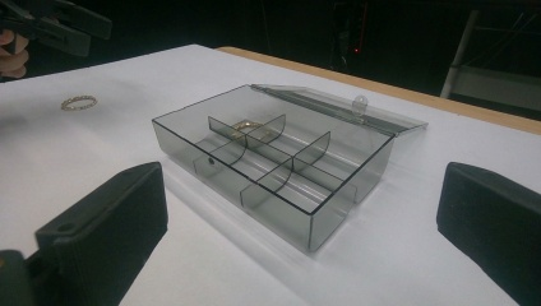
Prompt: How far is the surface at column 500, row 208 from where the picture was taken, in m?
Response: 0.068 m.

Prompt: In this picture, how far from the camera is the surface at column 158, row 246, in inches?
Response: 7.5 in.

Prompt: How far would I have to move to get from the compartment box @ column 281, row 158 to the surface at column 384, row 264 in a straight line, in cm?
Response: 12.1 cm.

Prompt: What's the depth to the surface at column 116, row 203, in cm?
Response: 6.5 cm.

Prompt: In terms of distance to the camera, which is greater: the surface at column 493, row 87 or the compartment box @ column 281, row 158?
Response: The surface at column 493, row 87.

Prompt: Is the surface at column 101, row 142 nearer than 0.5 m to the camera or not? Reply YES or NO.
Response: YES.

